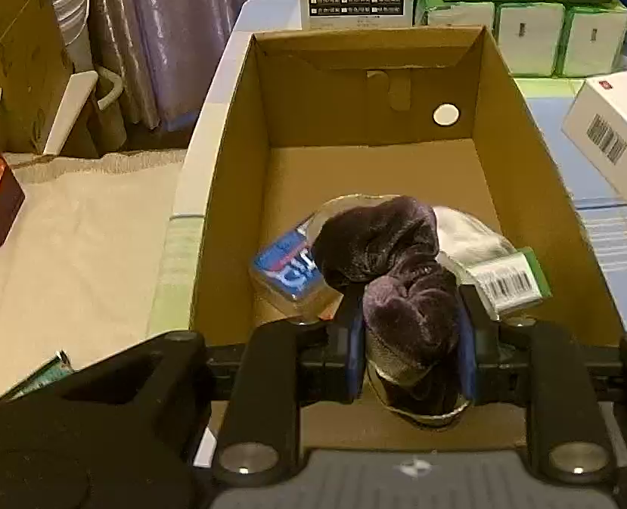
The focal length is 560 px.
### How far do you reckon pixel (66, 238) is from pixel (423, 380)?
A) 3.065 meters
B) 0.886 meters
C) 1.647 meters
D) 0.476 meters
B

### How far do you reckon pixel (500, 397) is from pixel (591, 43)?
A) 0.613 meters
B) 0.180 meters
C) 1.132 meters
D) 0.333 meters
A

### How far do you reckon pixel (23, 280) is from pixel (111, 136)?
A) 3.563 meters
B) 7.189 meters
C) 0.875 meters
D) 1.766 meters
C

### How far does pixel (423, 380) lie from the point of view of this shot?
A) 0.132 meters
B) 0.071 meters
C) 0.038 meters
A

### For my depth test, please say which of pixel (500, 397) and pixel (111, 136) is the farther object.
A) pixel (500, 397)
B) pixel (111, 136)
B

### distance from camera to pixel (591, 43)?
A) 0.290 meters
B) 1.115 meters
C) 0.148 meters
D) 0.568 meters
D

